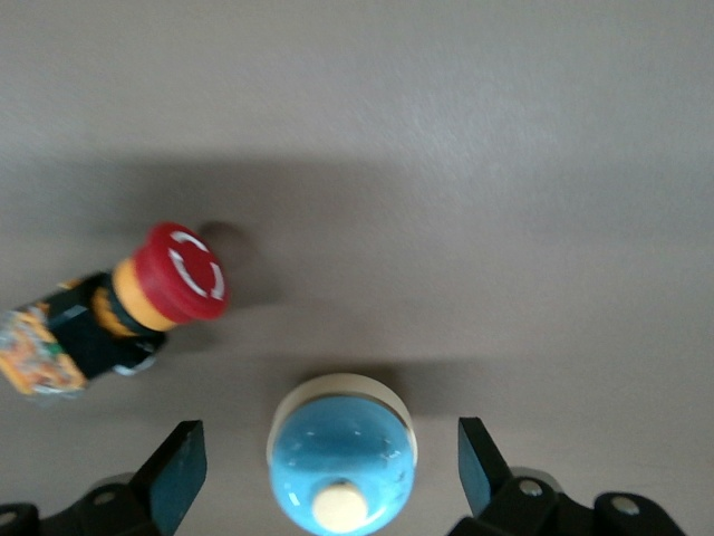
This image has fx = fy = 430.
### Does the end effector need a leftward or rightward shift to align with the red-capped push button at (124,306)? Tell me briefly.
Relative to the gripper, the red-capped push button at (124,306) is on the left.

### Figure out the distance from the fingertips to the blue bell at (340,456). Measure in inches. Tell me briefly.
Measured at the fingertips, my distance to the blue bell at (340,456) is 0.5 in.

